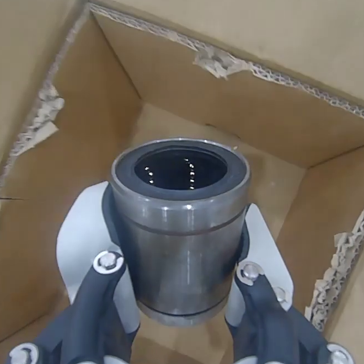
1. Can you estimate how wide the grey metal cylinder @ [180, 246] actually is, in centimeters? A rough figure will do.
5 centimeters
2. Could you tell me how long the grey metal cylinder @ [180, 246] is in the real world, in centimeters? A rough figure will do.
8 centimeters
